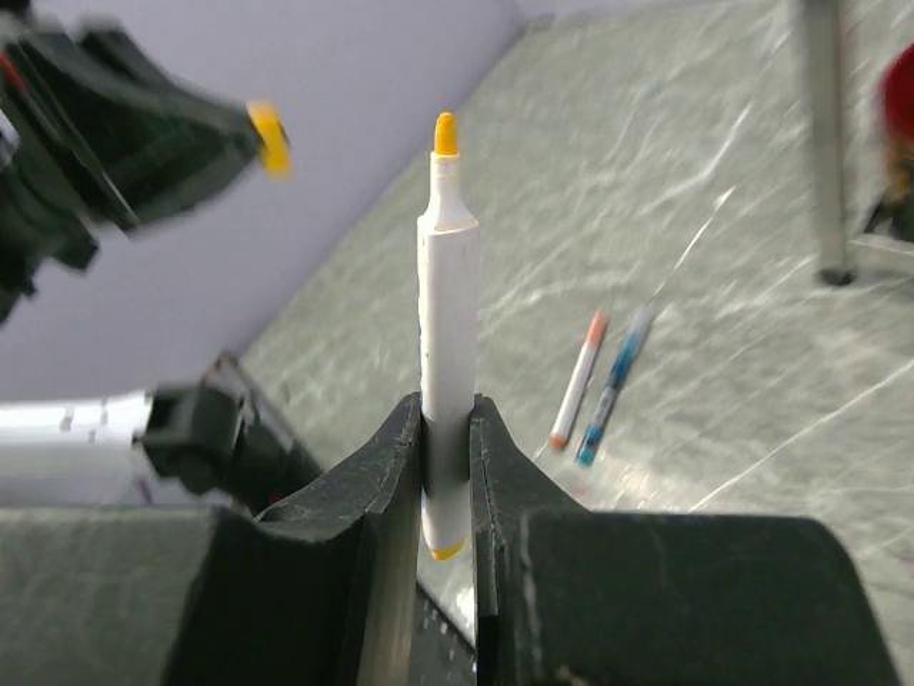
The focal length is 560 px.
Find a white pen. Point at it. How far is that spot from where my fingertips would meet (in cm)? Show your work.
Where the fingertips would meet: at (447, 409), depth ~ 14.9 cm
White pen: at (449, 229), depth ~ 10.7 cm
Ahead = object depth - fingertip depth = 10.7 - 14.9 = -4.2 cm
Right of the fingertips ~ 0.2 cm
Down from the fingertips ~ -4.0 cm
Total distance = sqrt(ahead**2 + right**2 + down**2) = sqrt((-4.2)**2 + 0.2**2 + (-4.0)**2) = 5.8 cm
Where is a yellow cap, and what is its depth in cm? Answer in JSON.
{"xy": [274, 150], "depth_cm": 26.8}
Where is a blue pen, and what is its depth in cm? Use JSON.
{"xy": [639, 327], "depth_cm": 46.3}
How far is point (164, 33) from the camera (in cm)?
65.0
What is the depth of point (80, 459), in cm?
49.0
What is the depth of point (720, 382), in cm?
40.3
